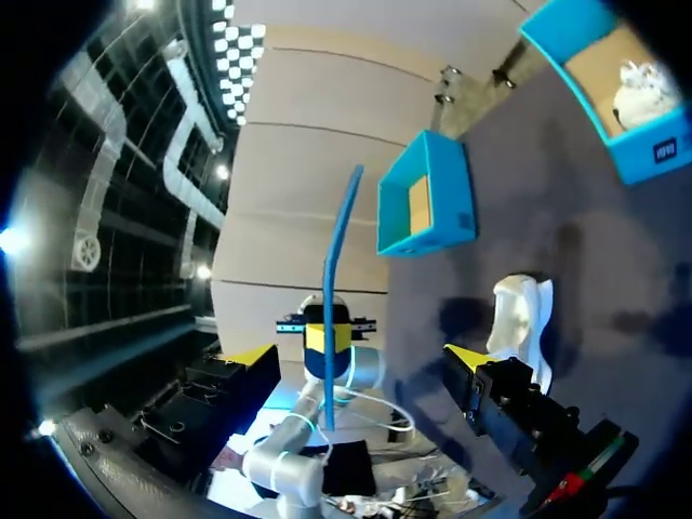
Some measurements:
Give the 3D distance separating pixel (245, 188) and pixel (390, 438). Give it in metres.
2.90 m.
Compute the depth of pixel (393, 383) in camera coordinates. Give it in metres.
0.92 m.
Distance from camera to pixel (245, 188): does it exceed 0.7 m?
Yes.
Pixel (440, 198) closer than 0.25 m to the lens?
No.
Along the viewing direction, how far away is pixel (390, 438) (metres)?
1.96 m.
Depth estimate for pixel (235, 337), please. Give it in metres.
1.70 m.
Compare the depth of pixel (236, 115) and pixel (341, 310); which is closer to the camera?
Pixel (341, 310).
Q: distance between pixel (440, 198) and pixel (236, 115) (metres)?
5.97 m.
